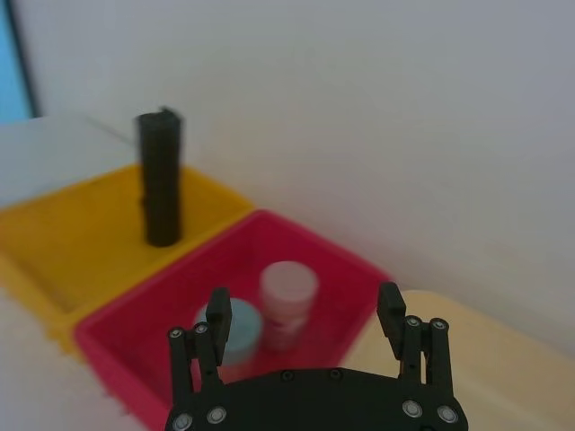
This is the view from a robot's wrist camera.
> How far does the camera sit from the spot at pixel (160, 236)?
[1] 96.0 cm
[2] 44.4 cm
2
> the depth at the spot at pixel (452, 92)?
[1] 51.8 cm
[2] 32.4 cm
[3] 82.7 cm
2
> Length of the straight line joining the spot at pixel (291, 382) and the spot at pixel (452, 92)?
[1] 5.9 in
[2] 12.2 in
2
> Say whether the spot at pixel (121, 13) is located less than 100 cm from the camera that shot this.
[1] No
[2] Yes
2
